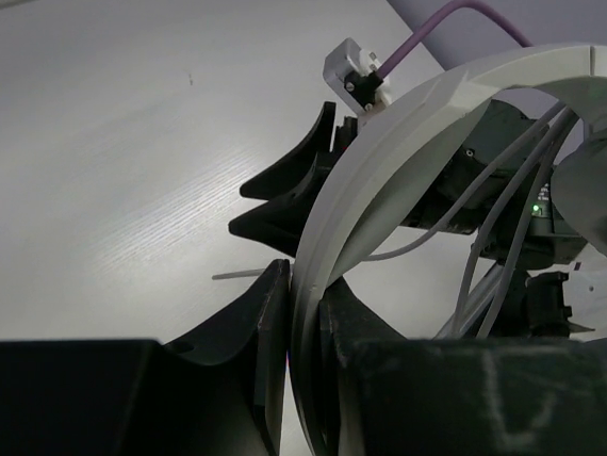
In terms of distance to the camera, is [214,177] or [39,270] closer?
[39,270]

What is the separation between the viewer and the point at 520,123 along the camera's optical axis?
0.268 metres

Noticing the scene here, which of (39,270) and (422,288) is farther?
(422,288)

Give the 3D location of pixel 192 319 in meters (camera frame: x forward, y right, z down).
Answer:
(0.499, -0.131, 0.108)

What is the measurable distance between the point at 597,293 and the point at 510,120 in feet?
1.082

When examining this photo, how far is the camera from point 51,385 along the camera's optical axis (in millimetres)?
33

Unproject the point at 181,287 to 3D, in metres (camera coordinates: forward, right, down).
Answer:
(0.506, -0.146, 0.071)

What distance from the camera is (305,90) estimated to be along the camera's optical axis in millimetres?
665

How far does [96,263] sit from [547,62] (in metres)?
0.489

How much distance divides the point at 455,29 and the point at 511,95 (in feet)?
0.525

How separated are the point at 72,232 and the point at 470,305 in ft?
1.833

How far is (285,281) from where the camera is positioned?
0.430 ft

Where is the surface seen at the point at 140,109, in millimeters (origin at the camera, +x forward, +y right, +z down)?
(559, -217, -158)

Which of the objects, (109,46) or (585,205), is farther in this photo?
(109,46)

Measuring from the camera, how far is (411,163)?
113 mm

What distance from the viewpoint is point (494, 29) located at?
0.701 metres

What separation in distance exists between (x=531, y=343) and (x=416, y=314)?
60.3cm

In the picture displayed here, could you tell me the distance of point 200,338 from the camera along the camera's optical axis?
82mm

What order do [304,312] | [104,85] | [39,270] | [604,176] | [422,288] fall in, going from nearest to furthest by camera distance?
1. [304,312]
2. [604,176]
3. [39,270]
4. [104,85]
5. [422,288]

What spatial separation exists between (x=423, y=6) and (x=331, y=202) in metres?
0.809

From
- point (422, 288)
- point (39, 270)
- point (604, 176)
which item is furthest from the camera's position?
point (422, 288)

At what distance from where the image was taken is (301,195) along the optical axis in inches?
12.27

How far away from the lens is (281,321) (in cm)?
11.6
